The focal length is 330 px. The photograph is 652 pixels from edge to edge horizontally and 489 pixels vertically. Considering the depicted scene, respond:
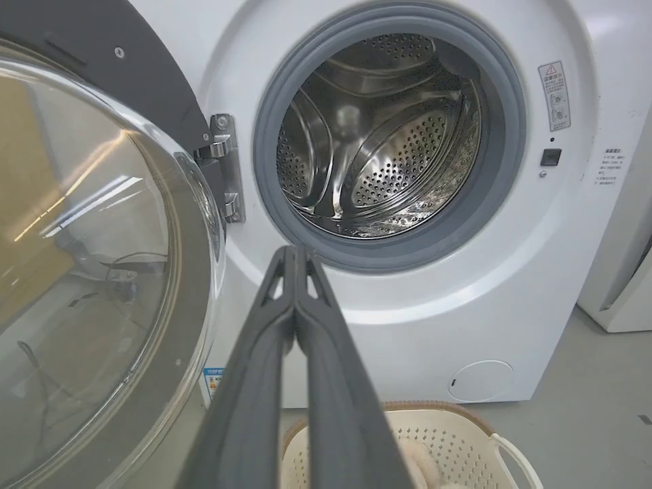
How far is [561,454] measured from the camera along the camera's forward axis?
1.873 ft

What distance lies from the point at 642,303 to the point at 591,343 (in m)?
0.138

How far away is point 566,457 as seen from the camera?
1.861ft

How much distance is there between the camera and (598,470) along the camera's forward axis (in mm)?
545

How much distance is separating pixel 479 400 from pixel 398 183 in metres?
0.468

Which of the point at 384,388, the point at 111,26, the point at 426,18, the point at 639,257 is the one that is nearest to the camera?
the point at 111,26

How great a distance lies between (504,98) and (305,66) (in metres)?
0.231

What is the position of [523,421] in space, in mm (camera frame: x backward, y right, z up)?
(-625, 361, -324)

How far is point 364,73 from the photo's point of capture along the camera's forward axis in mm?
689

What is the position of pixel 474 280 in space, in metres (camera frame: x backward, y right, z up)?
(-0.508, 0.219, -0.053)

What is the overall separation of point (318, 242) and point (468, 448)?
355 mm

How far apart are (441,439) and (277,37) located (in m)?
0.575

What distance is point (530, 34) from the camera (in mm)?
358

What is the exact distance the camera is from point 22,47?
17.6 cm

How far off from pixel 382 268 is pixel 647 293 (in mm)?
668

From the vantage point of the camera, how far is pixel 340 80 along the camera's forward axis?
0.698m

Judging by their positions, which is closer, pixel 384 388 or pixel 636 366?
pixel 384 388

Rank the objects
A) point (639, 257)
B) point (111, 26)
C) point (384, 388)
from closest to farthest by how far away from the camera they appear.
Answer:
point (111, 26), point (384, 388), point (639, 257)

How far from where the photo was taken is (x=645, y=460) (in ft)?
1.819

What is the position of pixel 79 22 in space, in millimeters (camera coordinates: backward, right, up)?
(-200, -165, 150)

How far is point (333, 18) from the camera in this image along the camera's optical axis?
342mm

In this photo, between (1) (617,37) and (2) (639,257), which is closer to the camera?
(1) (617,37)
